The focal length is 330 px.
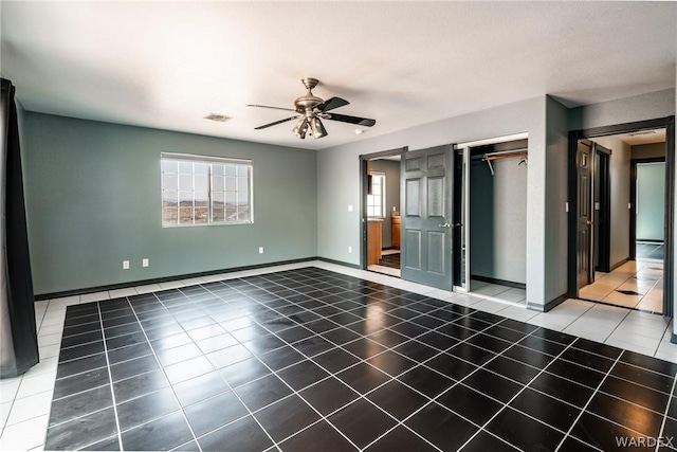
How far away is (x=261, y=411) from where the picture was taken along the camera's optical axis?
2.02 metres

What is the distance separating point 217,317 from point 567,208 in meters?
4.54

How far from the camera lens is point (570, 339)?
119 inches

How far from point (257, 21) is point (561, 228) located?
13.4 feet

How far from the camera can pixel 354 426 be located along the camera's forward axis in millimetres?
1875

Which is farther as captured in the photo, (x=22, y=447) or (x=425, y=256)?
(x=425, y=256)

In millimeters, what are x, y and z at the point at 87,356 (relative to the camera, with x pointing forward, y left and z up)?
(2793, 2145, -1111)

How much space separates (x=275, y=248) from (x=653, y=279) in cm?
649

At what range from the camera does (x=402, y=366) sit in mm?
2545

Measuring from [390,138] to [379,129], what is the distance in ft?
1.07

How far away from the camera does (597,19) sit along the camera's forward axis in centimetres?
220

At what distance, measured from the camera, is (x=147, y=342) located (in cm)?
306

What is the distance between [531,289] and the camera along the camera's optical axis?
3896mm

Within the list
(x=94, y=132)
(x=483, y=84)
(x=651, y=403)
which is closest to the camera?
(x=651, y=403)

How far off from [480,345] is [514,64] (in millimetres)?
2516

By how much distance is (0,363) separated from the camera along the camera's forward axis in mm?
2412

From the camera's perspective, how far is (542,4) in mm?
2043

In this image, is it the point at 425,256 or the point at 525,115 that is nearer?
the point at 525,115

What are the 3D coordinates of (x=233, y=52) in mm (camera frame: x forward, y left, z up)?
(2666, 858, 1414)

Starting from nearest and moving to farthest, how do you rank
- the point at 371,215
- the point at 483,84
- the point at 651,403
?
the point at 651,403
the point at 483,84
the point at 371,215

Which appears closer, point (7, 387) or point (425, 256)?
point (7, 387)

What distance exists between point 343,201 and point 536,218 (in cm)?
365

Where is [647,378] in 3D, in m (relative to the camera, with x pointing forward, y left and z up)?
(2.35, -2.22, -1.09)
